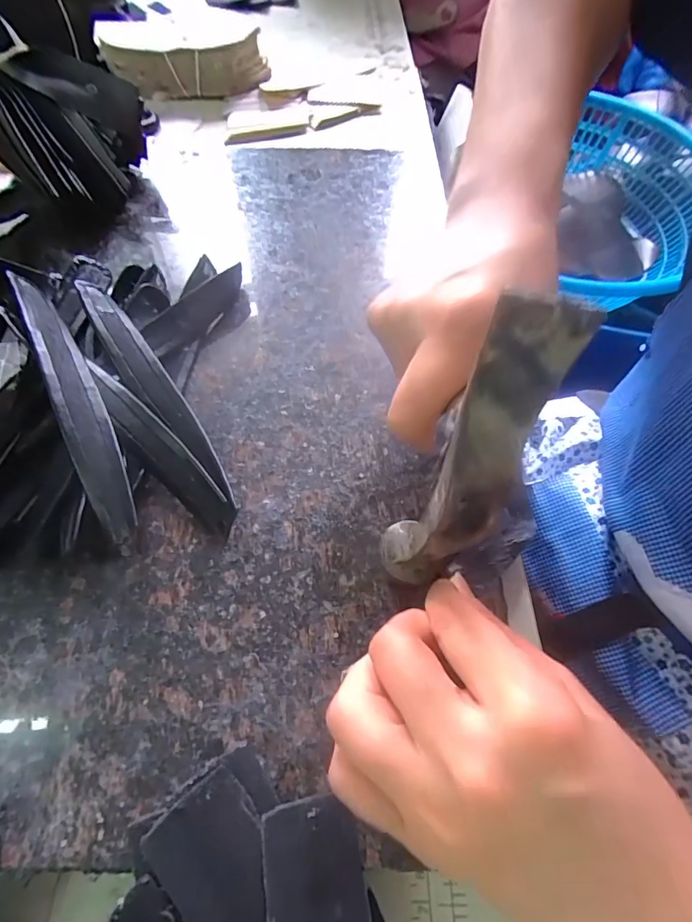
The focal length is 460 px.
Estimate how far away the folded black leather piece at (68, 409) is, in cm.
24.1
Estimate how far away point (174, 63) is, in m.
0.474
